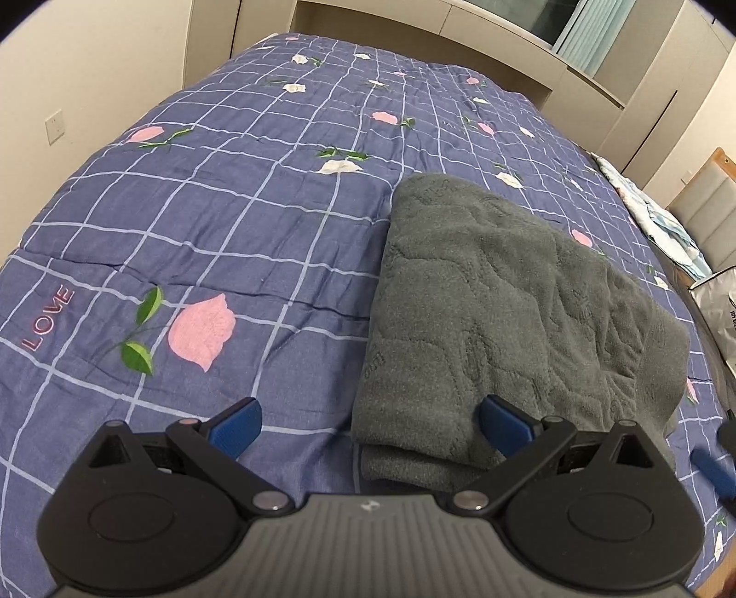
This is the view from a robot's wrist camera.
Operator: Is point <180, 286> more in the foreground than the quilt at <230, 221>?
Robot: yes
Operator: Is point <298, 546> more in the foreground than point <600, 329>?
Robot: yes
Operator: Is point <144, 135> more in the foreground than point <551, 268>?
Robot: no
Operator: the depth at point <332, 200> (cm)? Digits only.
Robot: 30.1
Operator: What is the true 3D distance from point <298, 546> to the quilt at <230, 221> (cm)? Digits only.
Robot: 25.5
Operator: distance from camera to point <376, 189> (cm)? Digits only.
Robot: 32.7
